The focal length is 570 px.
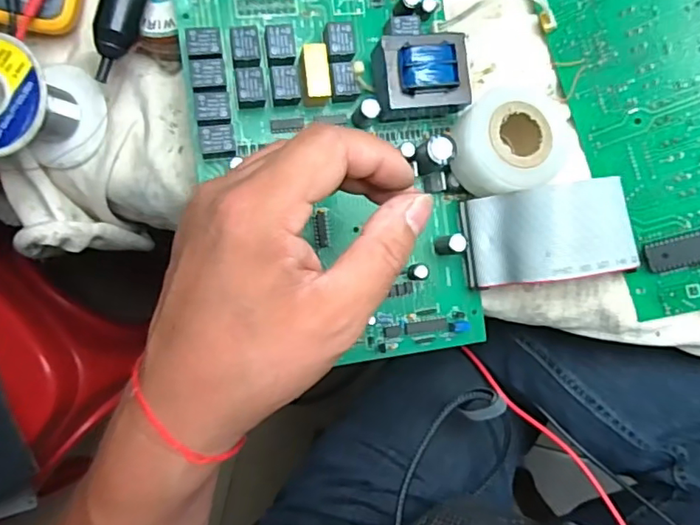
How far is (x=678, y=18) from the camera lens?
0.311 metres

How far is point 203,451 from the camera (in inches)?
8.09

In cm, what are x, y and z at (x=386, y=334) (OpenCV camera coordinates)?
(2.1, 4.3, 33.9)

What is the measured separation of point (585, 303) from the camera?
351 millimetres

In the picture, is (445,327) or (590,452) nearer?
(445,327)

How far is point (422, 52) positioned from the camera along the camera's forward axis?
31.1 cm

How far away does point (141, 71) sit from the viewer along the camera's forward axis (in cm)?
35.5

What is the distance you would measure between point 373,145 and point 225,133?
125 mm

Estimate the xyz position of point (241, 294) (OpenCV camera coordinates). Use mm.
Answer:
(-37, 11, 192)

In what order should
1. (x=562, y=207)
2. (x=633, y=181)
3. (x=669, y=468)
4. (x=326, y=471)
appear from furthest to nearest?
(x=326, y=471)
(x=669, y=468)
(x=633, y=181)
(x=562, y=207)

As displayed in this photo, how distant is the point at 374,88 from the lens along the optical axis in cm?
33.6

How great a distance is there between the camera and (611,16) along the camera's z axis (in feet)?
1.068

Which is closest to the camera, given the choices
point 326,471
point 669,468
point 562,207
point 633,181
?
point 562,207

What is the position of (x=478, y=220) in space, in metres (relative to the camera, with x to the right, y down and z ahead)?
(0.074, -0.025, 0.330)

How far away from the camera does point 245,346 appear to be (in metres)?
0.194

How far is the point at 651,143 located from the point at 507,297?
0.120 metres

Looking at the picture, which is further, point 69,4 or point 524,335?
point 524,335

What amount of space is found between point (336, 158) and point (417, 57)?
0.134 metres

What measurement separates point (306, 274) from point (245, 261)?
0.028 meters

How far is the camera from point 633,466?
0.416 m

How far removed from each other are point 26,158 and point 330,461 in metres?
0.324

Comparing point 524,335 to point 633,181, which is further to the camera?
point 524,335

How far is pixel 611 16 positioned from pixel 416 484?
13.81 inches
